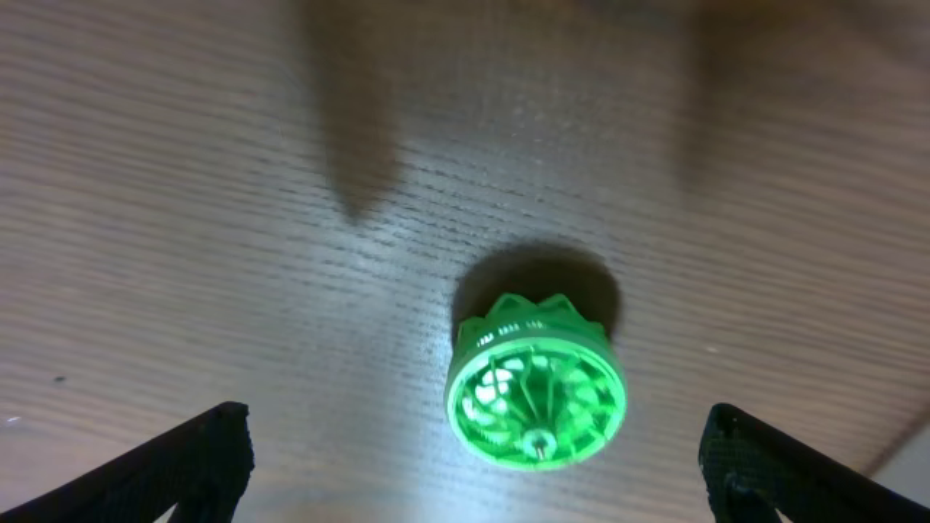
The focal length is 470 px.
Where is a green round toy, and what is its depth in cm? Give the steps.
Location: (534, 384)
Edge pixels: (448, 382), (622, 382)
Size in pixels = 622 - 448 = 174 px
Actual size ≈ 4.7 cm
Depth = focal length * actual size / size in pixels = 470 * 4.7 / 174 = 12.7 cm
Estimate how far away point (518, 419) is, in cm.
13.0
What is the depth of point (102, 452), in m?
0.186
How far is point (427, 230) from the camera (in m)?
0.135
